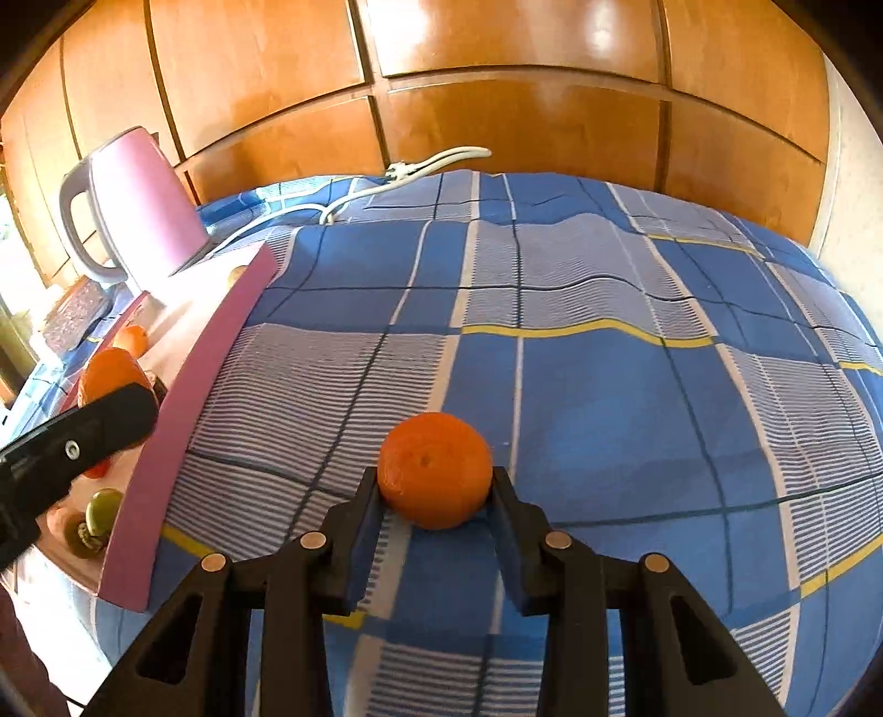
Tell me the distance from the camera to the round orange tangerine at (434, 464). The camera is separated from the round orange tangerine at (434, 464) by 9.9 cm.
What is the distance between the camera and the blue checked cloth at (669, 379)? As far as I can tell, the blue checked cloth at (669, 379) is 14.8 cm from the camera.
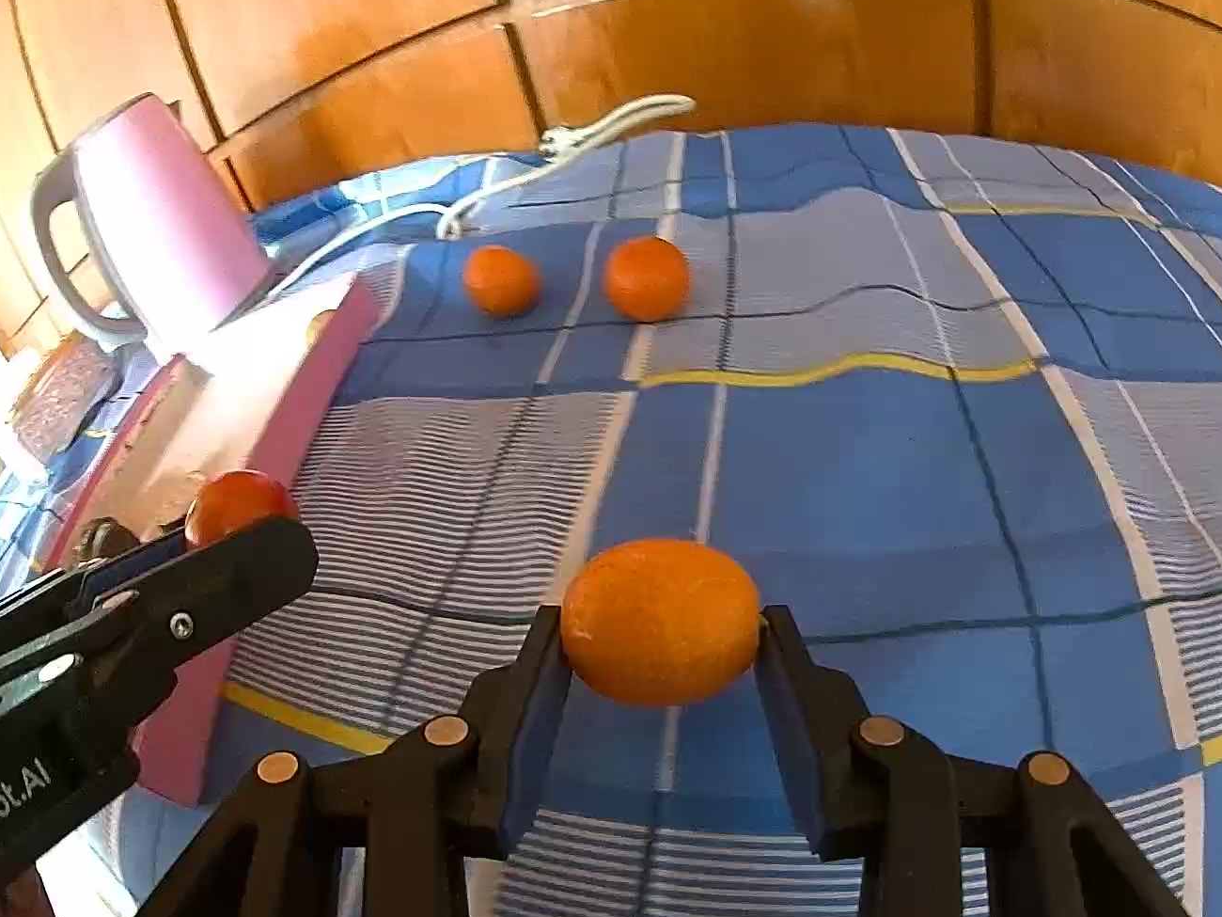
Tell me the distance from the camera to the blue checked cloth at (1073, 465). The camera is separated from the blue checked cloth at (1073, 465) by 15.7 cm.
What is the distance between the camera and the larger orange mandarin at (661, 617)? As far as I can tell, the larger orange mandarin at (661, 617) is 10.0 cm from the camera.
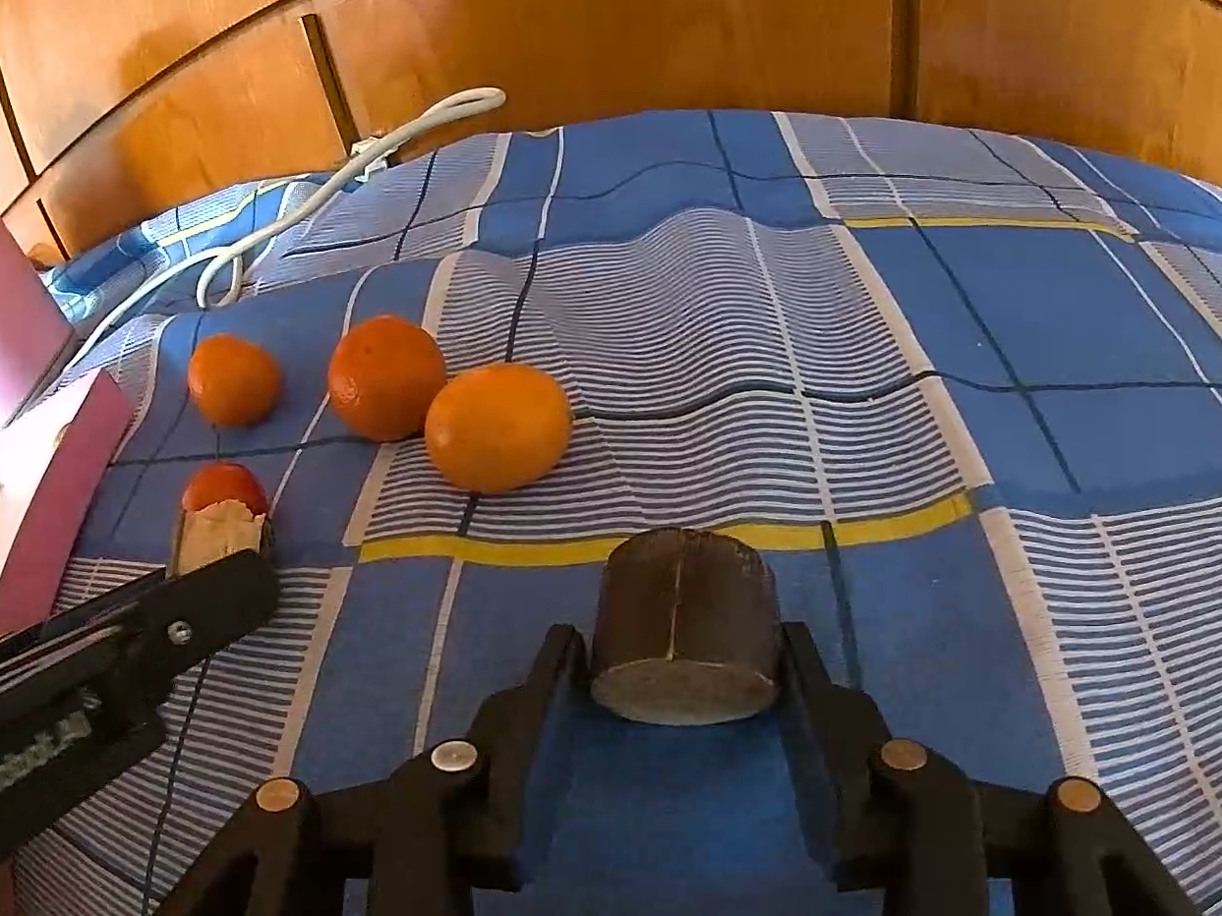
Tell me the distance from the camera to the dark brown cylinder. The camera is separated from the dark brown cylinder by 9.6 cm.
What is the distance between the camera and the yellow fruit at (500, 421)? As far as I can tell, the yellow fruit at (500, 421) is 14.7 cm from the camera.
